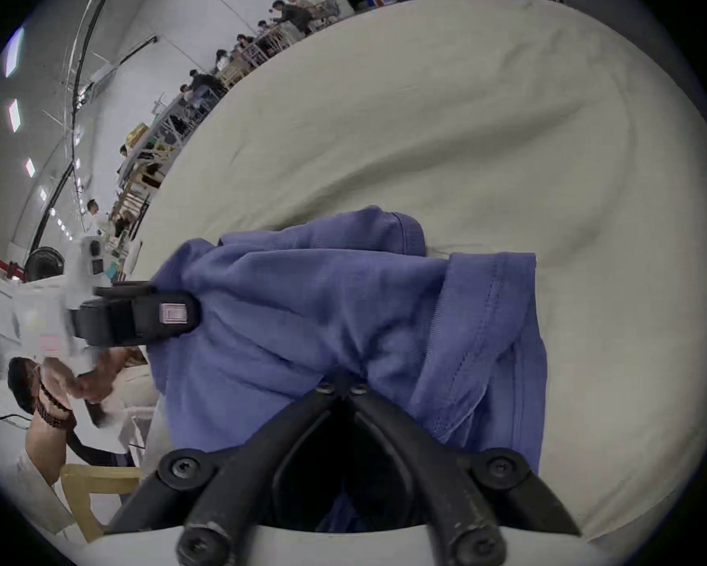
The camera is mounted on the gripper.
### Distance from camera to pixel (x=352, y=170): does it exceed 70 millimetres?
Yes

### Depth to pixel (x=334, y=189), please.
17.4 centimetres

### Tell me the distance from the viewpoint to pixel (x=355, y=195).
16.2 centimetres

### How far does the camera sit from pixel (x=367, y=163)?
16.8 centimetres

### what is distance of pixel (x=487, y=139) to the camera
12.7 centimetres

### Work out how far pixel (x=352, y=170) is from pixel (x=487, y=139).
11.1 centimetres

